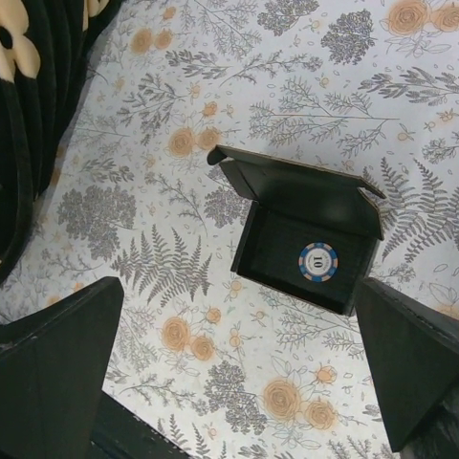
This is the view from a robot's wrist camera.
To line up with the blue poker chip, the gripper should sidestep right.
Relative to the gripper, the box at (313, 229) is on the right.
